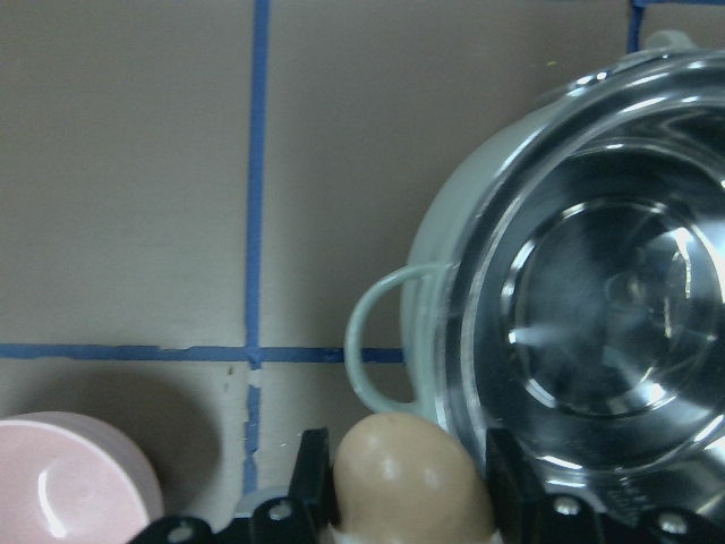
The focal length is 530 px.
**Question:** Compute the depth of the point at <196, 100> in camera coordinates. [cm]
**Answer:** 30.6

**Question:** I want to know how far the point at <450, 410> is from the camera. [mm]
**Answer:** 226

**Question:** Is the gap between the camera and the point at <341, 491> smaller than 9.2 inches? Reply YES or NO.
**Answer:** YES

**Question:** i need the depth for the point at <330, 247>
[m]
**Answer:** 0.315

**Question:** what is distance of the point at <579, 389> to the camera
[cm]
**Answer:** 30.9

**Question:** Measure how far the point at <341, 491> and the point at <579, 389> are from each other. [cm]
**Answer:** 21.7

